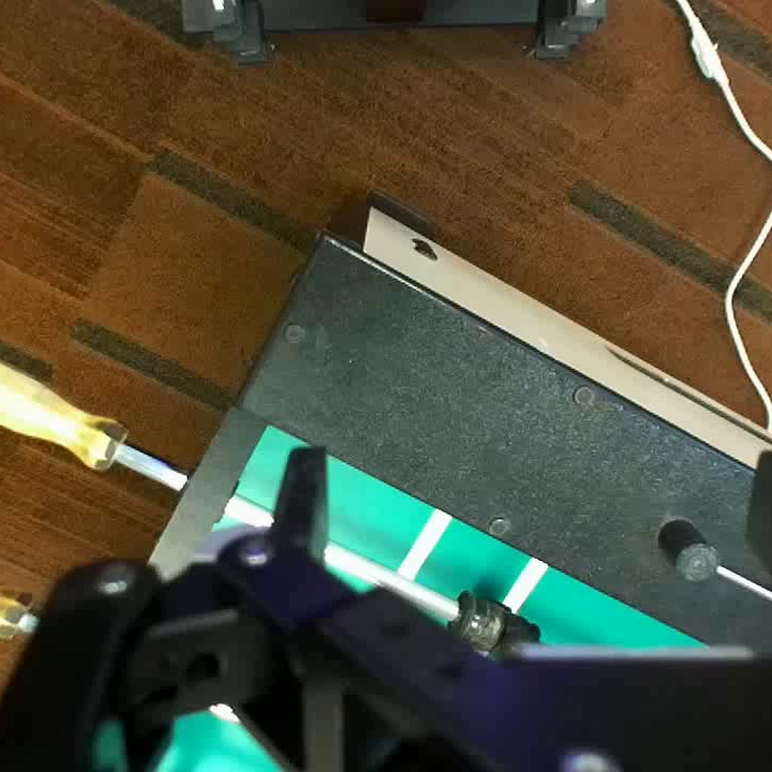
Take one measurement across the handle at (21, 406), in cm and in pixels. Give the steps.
Real size ≈ 3.5 cm
Endpoints: (11, 429), (35, 380)
Size in pixels = sqrt((35 - 11)^2 + (429 - 380)^2) = 55 px
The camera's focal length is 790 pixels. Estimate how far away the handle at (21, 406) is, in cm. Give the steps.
Distance = focal length * real size / size in pixels = 790 * 3.5 / 55 = 50.3 cm
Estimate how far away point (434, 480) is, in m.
0.512
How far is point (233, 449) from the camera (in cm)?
52.7
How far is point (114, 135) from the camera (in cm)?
125.9
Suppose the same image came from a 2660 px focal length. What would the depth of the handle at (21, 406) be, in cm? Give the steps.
Distance = focal length * real size / size in pixels = 2660 * 3.5 / 55 = 169.3 cm
